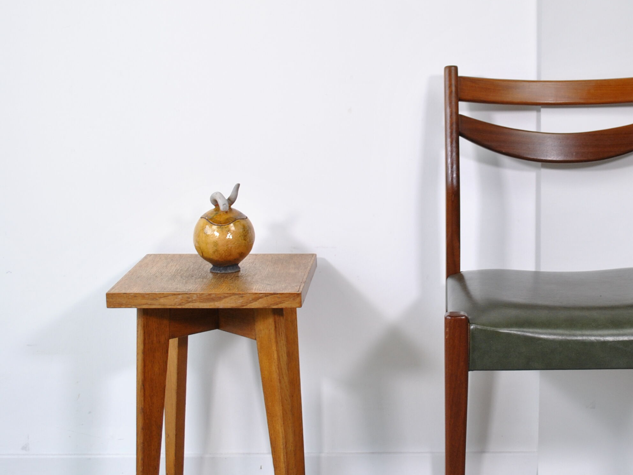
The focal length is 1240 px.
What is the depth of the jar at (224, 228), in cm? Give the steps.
Edge pixels: (236, 183), (236, 271)
Physical size ≈ 15.7 cm
Size in the image = 271 - 183 = 88 px
Distance from the camera = focal length × physical size / size in the image = 1240 × 15.7 / 88 = 221.2 cm
